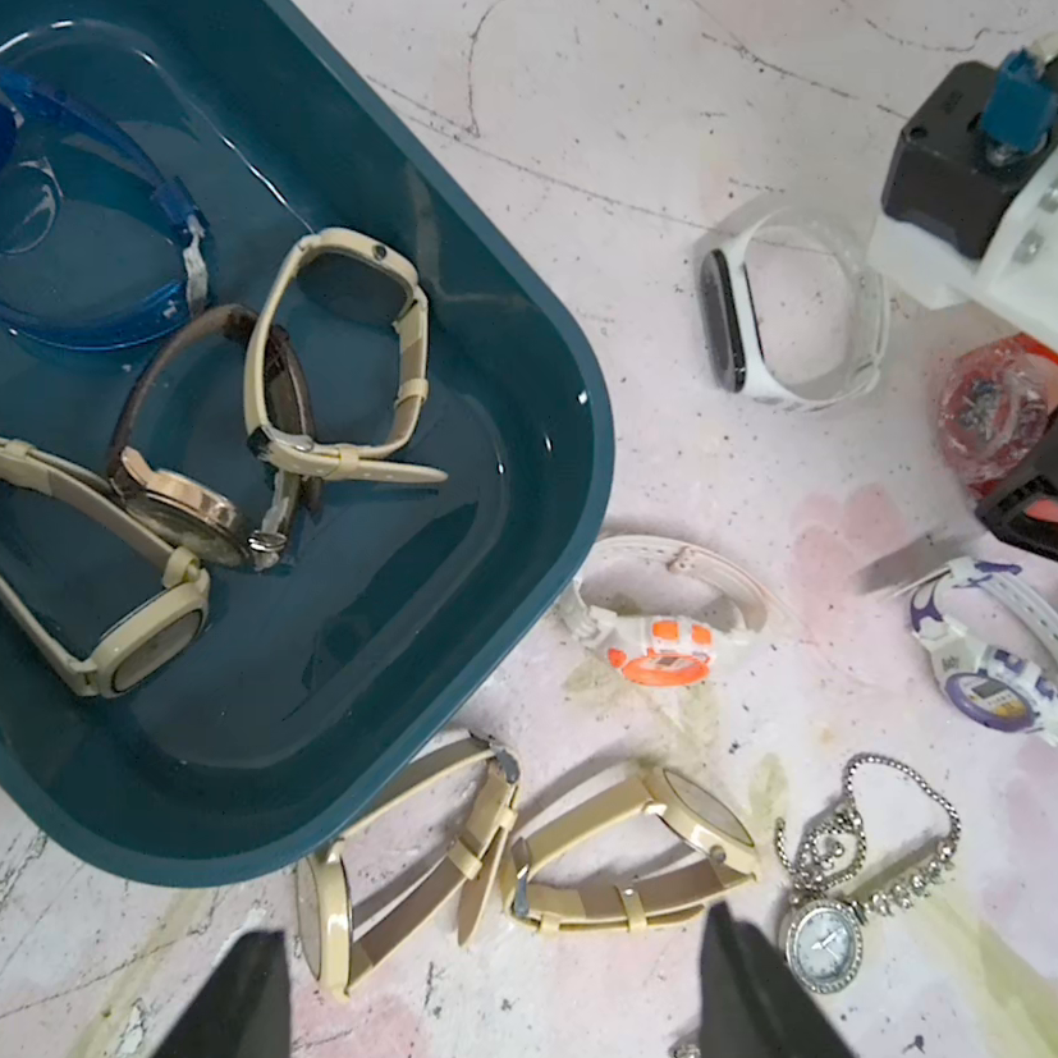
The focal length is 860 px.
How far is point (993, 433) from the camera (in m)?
0.298
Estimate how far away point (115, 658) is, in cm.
21.5
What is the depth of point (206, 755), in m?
0.246
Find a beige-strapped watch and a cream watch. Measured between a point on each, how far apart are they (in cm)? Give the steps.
Beige-strapped watch: pixel (340, 951), depth ~ 21.7 cm
Cream watch: pixel (647, 903), depth ~ 25.0 cm
Offset in the image plane ~ 8.3 cm
Depth offset = 25.0 - 21.7 = 3.3 cm
Distance = sqrt(offset in the image plane**2 + depth offset**2) = sqrt(8.3**2 + 3.3**2) = 8.9 cm
